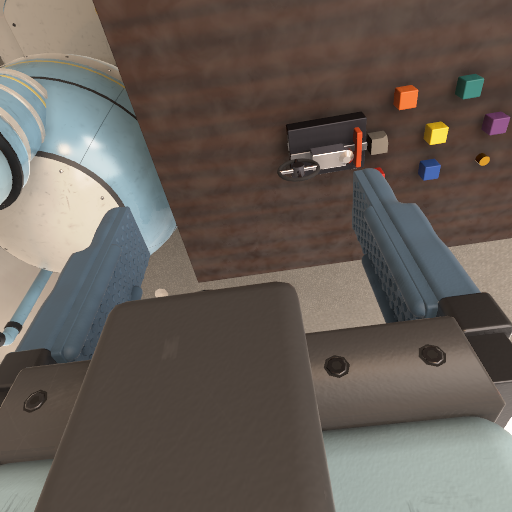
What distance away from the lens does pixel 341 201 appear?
0.71 metres

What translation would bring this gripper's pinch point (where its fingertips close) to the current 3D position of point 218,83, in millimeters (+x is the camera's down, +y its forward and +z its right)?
(-254, 402, -54)

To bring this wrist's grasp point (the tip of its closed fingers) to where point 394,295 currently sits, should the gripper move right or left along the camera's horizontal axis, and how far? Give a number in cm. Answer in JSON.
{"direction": "right", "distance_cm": 4.9}

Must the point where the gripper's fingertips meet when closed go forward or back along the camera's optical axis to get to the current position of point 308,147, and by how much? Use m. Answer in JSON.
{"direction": "forward", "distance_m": 0.447}

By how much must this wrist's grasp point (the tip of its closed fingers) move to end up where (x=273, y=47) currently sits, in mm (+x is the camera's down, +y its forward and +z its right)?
(-294, 372, 31)

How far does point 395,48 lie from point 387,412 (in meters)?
0.62

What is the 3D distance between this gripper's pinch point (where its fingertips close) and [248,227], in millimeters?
590

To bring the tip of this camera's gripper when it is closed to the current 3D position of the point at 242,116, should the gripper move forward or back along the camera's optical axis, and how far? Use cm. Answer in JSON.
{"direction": "forward", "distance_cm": 43.7}

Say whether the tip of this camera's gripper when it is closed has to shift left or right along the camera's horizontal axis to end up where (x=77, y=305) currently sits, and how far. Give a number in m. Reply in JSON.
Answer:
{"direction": "left", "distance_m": 0.049}

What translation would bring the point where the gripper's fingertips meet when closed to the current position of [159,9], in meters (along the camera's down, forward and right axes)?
(-0.325, 0.336, -0.129)

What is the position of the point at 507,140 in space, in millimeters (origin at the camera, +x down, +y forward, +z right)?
(-210, 643, 457)

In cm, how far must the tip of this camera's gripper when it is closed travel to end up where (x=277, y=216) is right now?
57.9

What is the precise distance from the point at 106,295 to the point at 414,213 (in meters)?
0.11

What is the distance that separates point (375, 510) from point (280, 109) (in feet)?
2.00

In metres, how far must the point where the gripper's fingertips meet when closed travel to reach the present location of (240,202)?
0.56

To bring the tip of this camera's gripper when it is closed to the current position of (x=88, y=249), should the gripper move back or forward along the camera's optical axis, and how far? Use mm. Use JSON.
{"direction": "back", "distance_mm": 28}

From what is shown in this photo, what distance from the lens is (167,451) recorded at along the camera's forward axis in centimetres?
3.9

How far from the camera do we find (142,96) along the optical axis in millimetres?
567

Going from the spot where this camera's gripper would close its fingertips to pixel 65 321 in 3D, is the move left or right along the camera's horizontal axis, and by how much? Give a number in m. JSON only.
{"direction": "left", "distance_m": 0.050}

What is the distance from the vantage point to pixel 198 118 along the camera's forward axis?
59.3 cm
